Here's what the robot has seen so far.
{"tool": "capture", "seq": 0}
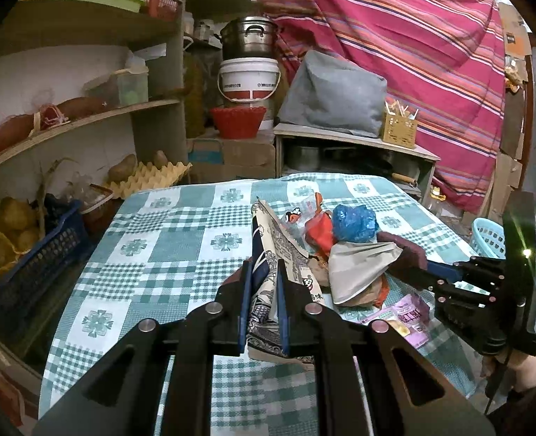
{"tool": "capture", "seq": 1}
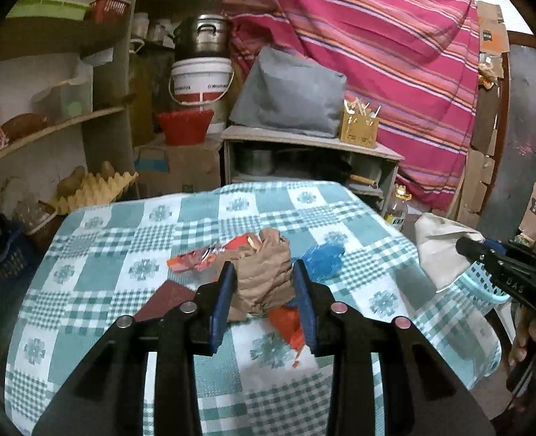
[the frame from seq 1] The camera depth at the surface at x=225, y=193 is 46 centimetres.
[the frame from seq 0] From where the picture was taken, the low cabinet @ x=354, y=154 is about 107 centimetres away.
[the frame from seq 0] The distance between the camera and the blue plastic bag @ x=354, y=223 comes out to 24 centimetres.
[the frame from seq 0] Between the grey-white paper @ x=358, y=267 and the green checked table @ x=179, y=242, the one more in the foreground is the grey-white paper.
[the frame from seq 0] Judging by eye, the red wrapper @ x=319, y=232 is 30 centimetres from the camera.
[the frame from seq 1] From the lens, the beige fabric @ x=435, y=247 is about 18 centimetres away.
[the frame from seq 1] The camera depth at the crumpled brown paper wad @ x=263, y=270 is 12 centimetres.
